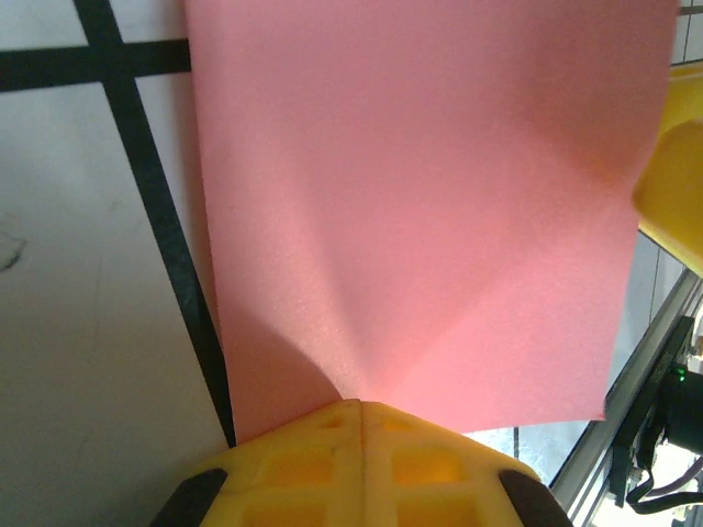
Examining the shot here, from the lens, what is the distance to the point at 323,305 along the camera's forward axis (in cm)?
8.1

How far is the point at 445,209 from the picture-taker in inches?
3.57

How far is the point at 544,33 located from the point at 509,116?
17 mm

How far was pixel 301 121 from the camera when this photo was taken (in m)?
0.070

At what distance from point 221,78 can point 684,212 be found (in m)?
0.072

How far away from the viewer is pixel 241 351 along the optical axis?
0.235 ft

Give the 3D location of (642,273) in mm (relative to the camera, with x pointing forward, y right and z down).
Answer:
(263, 179, 5)

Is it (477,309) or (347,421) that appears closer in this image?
(347,421)

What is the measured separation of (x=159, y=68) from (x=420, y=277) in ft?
0.201

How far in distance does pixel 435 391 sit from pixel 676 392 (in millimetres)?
335

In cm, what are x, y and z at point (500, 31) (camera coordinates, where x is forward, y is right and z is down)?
(7.9, 2.8, -4.3)

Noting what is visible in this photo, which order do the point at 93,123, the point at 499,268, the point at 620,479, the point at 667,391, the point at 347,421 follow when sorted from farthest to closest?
the point at 667,391
the point at 620,479
the point at 499,268
the point at 347,421
the point at 93,123

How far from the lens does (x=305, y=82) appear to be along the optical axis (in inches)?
2.70

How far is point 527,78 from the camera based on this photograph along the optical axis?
0.282 feet

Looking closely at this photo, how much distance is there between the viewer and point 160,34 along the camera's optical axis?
0.181 feet

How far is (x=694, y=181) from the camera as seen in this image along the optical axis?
2.54 inches

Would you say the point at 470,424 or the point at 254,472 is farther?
the point at 470,424

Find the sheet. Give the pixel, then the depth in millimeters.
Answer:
(417, 198), 87 millimeters
